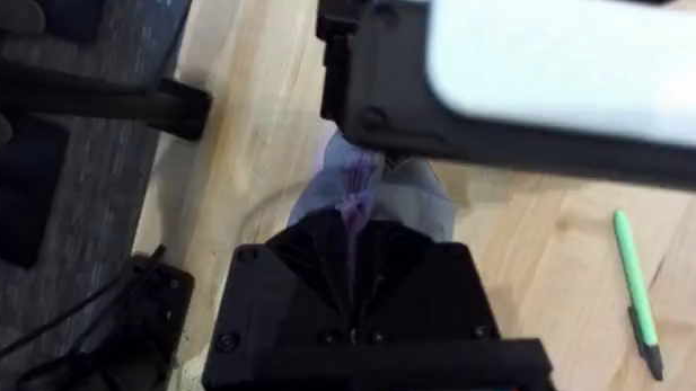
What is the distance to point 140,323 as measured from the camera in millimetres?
393

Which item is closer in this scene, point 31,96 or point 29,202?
point 31,96

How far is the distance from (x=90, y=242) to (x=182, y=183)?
1232mm

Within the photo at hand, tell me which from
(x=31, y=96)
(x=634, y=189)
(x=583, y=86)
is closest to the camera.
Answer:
(x=583, y=86)

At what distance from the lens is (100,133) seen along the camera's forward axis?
133.1 centimetres

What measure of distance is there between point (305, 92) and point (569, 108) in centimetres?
30.4

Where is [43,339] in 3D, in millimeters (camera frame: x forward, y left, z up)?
(1461, 1070, -508)

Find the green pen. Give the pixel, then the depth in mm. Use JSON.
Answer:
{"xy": [635, 290], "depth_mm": 338}

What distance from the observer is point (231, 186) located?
0.381 metres

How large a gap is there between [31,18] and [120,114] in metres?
1.377

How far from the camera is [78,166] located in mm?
1354

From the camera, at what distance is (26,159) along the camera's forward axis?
1368 mm

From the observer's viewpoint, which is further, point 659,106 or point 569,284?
point 569,284

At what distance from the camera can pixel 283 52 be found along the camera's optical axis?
1.179 feet

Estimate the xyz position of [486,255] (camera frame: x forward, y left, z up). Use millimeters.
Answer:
(358, -120, -52)

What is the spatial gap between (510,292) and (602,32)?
0.318 m

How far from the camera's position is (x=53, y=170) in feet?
4.469

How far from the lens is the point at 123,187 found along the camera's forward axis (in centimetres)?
134.3
